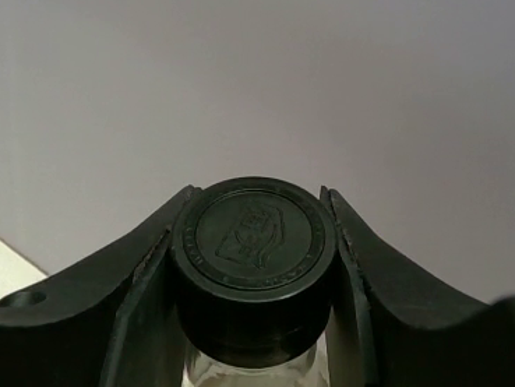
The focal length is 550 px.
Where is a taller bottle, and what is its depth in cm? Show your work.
Pixel: (253, 247)
Endpoints: (182, 322), (325, 322)
Span in pixels = 325 - 182 = 143 px
True span: about 2.8 cm
Depth = focal length * true span / span in pixels = 550 * 2.8 / 143 = 10.8 cm
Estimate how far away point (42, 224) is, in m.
0.510
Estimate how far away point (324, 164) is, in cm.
31.2
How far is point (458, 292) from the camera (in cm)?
8.1
